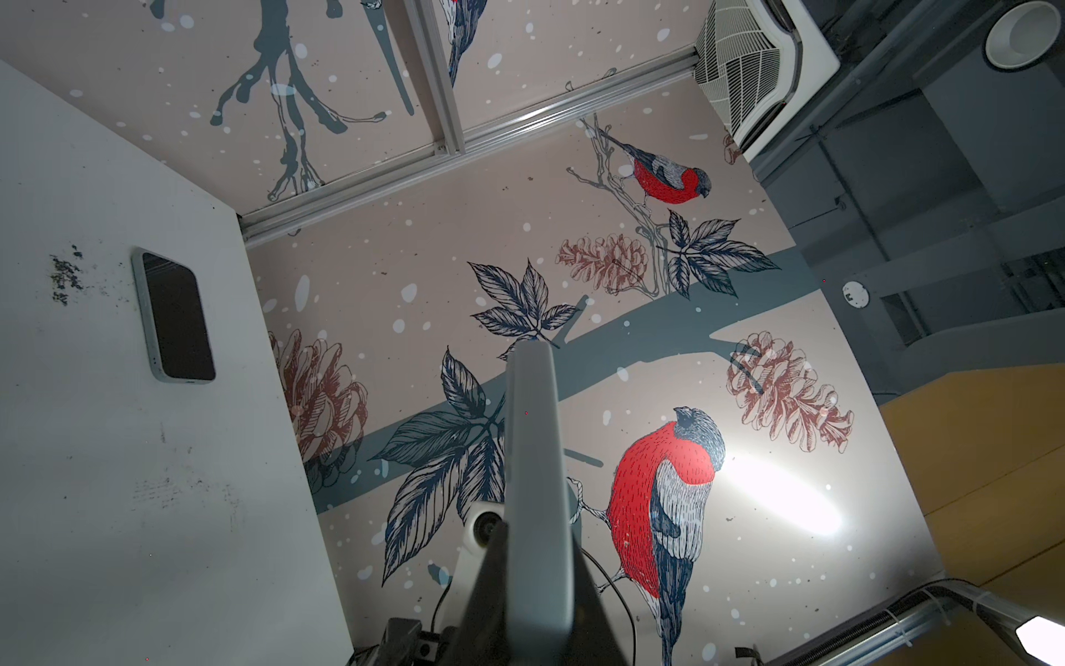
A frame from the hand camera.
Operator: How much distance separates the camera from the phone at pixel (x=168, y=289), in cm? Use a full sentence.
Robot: The camera is separated from the phone at pixel (x=168, y=289) by 44.8 cm.
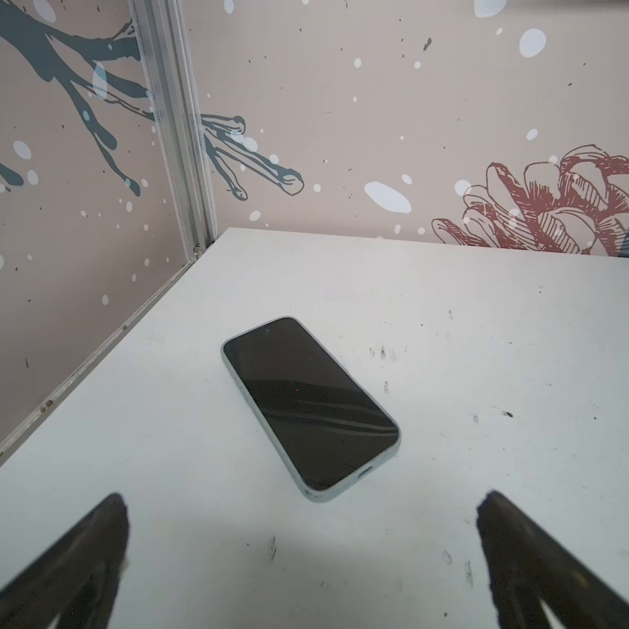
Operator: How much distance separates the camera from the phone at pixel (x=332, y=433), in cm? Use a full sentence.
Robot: The camera is separated from the phone at pixel (x=332, y=433) by 22.7 cm.
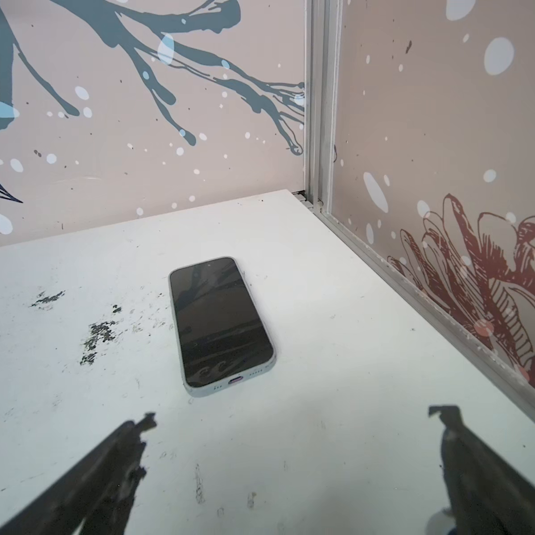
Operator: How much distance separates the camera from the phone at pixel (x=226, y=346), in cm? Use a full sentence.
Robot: The camera is separated from the phone at pixel (x=226, y=346) by 24.9 cm.
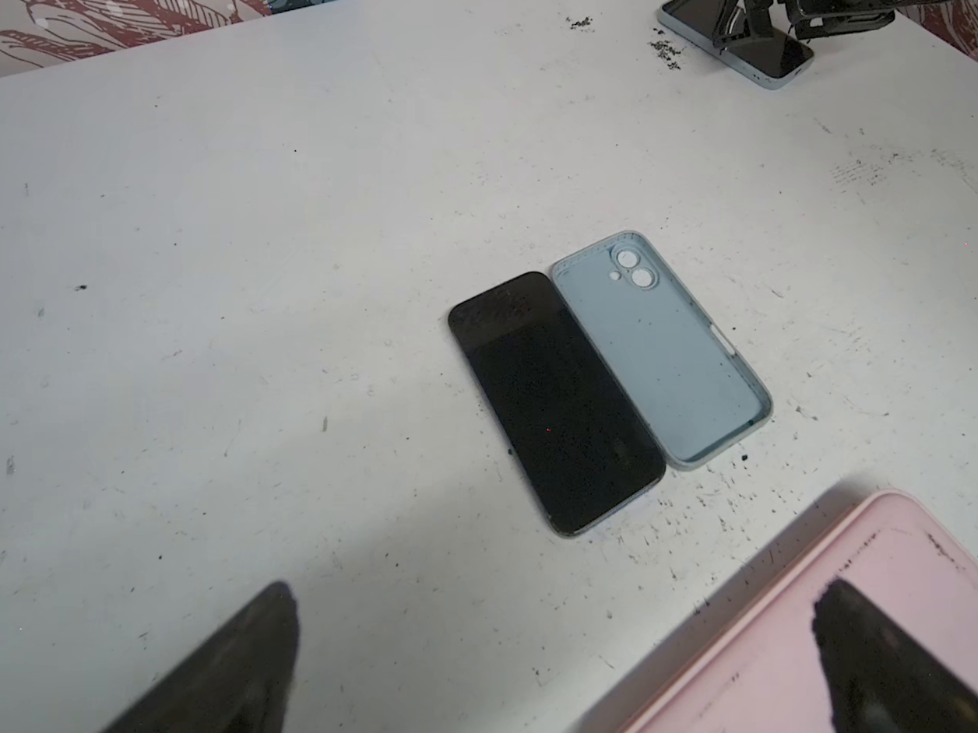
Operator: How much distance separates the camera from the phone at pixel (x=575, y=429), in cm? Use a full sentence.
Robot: The camera is separated from the phone at pixel (x=575, y=429) by 29.5 cm.
